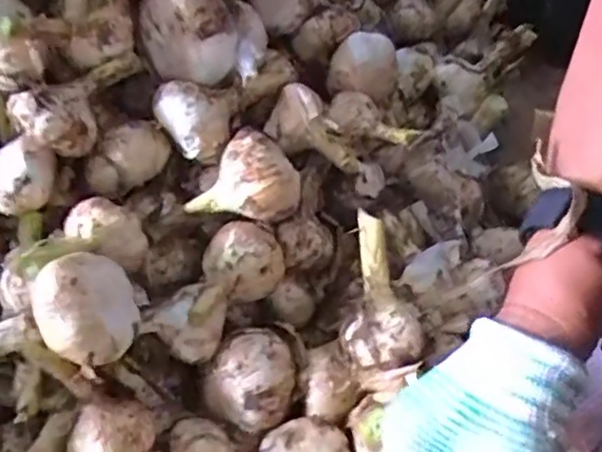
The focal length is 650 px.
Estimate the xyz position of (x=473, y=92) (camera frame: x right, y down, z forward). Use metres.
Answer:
(0.145, -0.112, 0.561)

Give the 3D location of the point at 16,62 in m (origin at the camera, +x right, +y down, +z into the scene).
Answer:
(-0.166, -0.095, 0.372)

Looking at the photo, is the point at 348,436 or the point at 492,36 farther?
the point at 492,36

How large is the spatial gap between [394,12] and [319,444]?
438 millimetres

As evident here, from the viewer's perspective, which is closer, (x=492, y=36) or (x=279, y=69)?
(x=279, y=69)

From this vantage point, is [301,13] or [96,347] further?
[301,13]

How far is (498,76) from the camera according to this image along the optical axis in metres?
0.569

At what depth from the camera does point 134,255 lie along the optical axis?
1.294ft

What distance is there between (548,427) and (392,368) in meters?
0.117

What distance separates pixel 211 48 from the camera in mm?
414

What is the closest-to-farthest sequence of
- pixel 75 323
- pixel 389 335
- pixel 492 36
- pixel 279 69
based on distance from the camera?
pixel 75 323 < pixel 389 335 < pixel 279 69 < pixel 492 36

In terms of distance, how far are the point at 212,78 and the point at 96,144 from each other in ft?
0.293

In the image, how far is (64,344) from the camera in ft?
1.045

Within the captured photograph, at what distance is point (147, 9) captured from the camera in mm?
402

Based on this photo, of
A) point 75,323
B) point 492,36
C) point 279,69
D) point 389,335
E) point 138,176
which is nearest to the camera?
point 75,323

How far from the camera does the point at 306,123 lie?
43.1cm

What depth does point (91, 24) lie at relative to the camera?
1.260 ft

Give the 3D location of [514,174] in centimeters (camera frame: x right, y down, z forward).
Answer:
(17.9, -4.3, 56.1)

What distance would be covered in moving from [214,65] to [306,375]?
0.677ft

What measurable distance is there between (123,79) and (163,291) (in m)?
0.139

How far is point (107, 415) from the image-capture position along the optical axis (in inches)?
14.07

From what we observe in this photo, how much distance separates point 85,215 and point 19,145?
5.7 cm

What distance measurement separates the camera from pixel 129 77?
417mm
